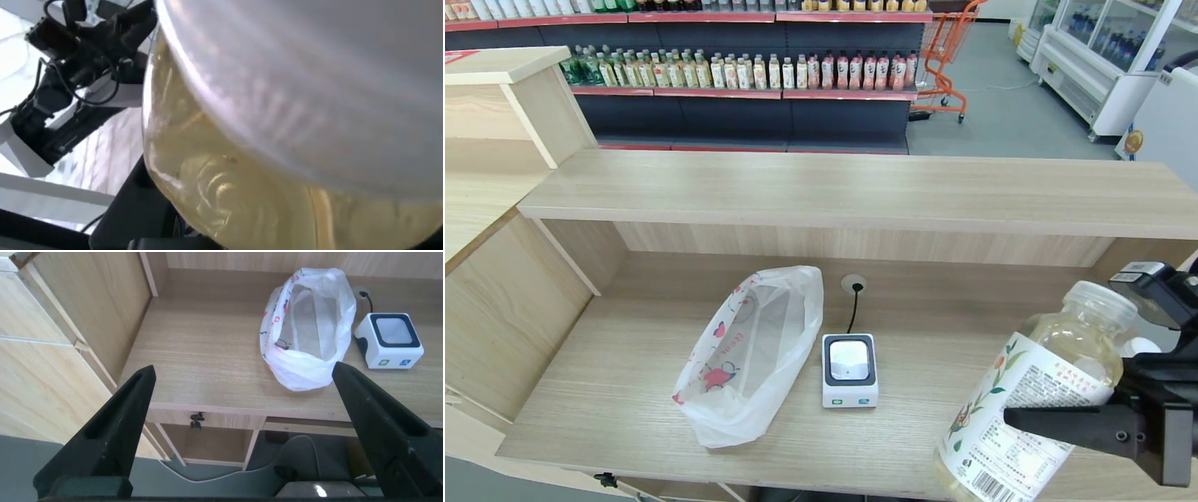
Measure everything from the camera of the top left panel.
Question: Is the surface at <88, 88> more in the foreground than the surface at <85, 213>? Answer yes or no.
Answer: Yes

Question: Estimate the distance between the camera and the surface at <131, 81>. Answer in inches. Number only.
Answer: 22.6

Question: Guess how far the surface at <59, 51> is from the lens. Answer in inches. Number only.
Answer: 20.4

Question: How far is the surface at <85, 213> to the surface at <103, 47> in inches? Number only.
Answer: 68.1

